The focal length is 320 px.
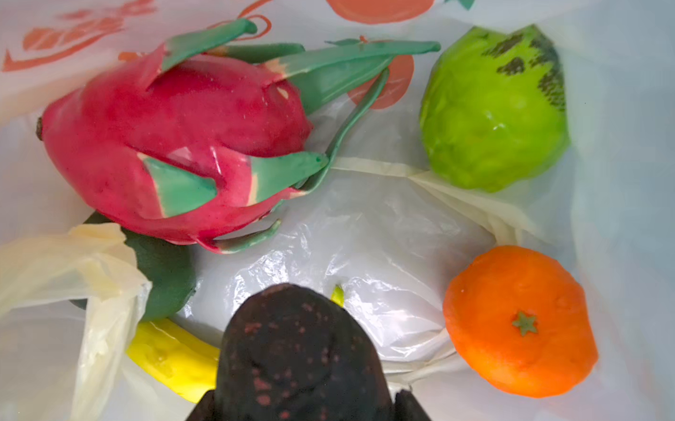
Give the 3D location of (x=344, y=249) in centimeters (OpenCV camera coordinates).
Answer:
(0.3, 2.5, 21.9)

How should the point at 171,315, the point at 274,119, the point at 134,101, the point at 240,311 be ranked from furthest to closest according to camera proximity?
the point at 171,315, the point at 274,119, the point at 134,101, the point at 240,311

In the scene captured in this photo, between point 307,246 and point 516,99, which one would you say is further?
point 307,246

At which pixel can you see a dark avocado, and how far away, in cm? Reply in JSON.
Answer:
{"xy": [295, 344], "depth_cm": 7.5}

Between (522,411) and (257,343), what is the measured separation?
219mm

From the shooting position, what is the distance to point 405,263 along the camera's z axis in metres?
0.218

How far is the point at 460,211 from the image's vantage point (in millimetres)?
218

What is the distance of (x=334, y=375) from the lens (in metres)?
0.072

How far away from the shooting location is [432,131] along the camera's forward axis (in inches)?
7.21

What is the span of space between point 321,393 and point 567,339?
0.145 meters

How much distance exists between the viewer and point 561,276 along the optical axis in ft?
0.549

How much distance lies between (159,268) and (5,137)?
17.7 centimetres

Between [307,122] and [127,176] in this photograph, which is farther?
[307,122]

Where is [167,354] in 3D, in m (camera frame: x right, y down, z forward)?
(-0.112, 0.089, 0.198)

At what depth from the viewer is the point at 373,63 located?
0.195m

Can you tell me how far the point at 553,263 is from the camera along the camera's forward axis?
17.0 centimetres

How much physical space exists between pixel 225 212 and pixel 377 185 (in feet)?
0.358

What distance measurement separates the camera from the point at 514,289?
0.165 meters
